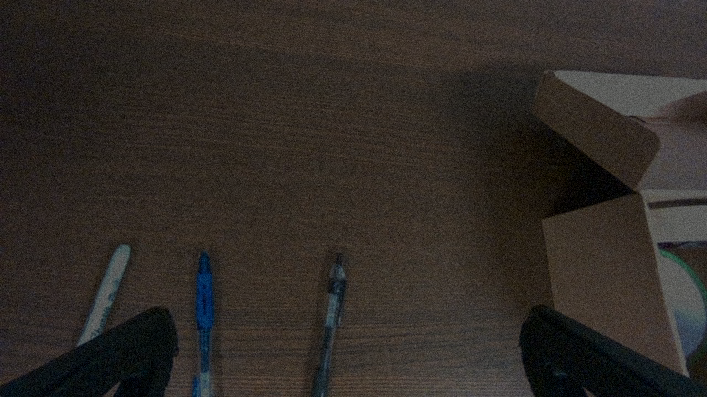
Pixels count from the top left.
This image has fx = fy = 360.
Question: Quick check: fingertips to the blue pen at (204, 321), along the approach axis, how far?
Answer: 12.3 centimetres

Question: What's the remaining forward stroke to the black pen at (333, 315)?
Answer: 14.0 centimetres

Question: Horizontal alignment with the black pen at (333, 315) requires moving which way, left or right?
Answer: Left

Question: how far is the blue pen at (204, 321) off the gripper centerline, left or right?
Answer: 10.8 centimetres to the left

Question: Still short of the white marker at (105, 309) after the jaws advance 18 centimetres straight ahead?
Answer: No

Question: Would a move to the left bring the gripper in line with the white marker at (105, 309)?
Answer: Yes

